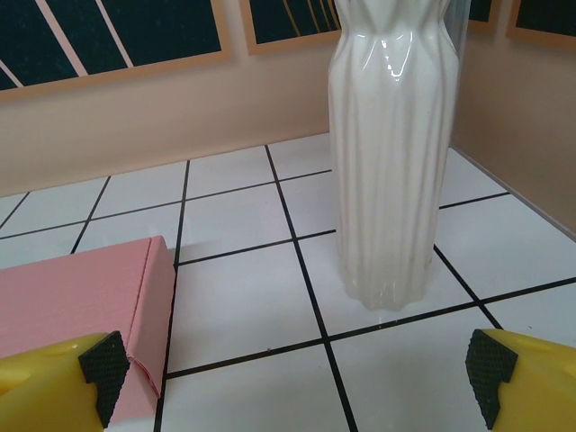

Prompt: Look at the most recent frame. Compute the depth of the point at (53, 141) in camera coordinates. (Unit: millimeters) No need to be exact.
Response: 443

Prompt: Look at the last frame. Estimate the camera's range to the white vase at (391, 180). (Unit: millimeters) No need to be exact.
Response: 173

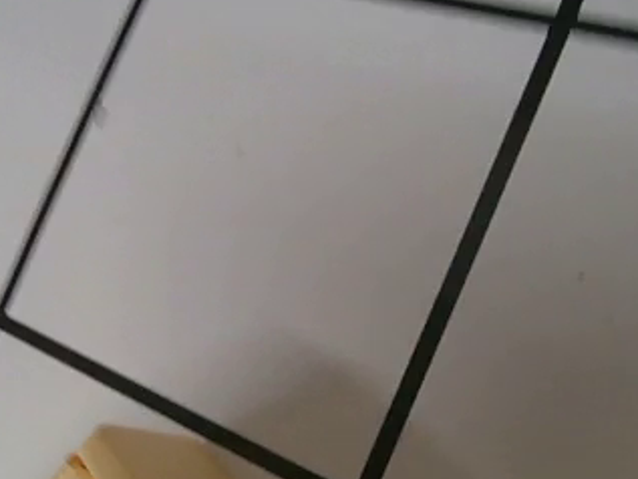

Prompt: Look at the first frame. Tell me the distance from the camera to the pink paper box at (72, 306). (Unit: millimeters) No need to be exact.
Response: 207

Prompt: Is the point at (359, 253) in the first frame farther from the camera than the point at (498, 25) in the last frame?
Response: yes

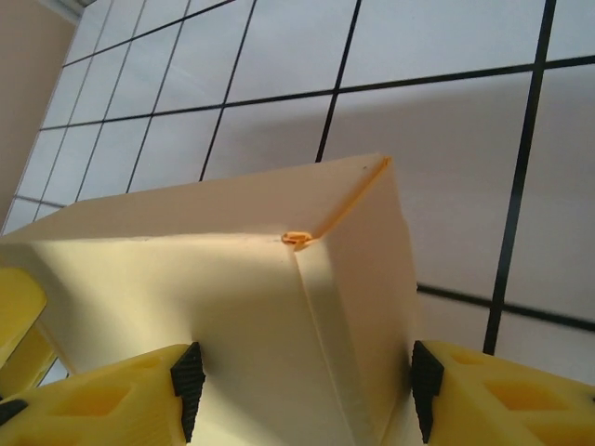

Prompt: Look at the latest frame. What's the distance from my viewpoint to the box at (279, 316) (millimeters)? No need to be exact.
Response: 71

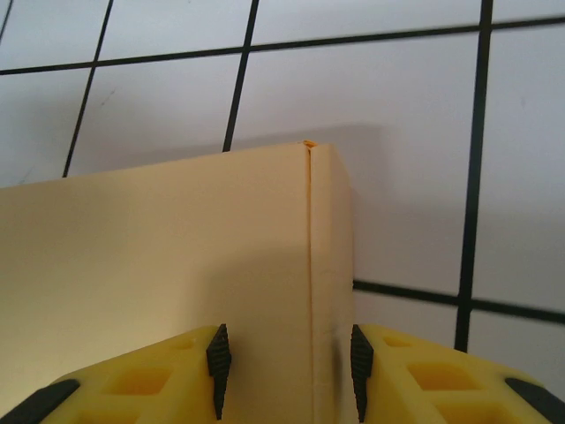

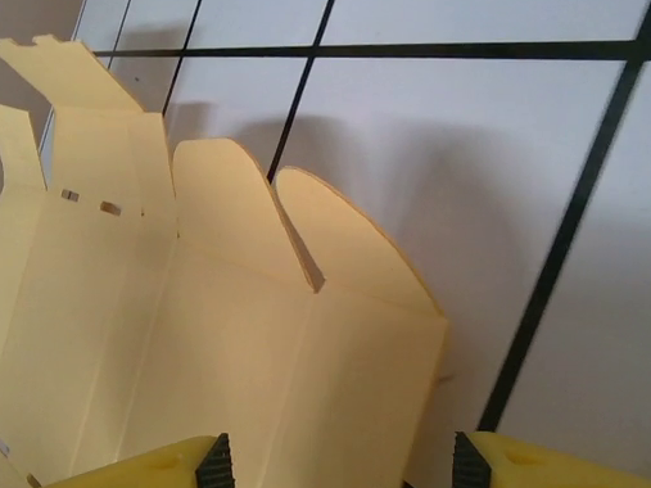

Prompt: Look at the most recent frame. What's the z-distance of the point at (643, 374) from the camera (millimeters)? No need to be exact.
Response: 83

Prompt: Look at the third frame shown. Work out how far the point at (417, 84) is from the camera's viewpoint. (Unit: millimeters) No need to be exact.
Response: 181

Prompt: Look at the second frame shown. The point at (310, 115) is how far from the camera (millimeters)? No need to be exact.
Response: 173

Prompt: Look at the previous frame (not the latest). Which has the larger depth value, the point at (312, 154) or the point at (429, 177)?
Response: point at (429, 177)

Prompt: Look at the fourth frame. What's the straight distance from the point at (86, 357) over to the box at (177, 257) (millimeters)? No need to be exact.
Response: 50

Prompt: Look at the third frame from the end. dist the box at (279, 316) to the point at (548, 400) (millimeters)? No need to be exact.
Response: 50

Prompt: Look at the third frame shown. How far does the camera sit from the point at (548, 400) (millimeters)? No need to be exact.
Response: 64

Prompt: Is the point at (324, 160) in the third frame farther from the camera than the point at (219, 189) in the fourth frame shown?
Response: yes

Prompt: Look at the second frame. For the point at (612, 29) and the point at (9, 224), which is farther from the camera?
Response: point at (9, 224)

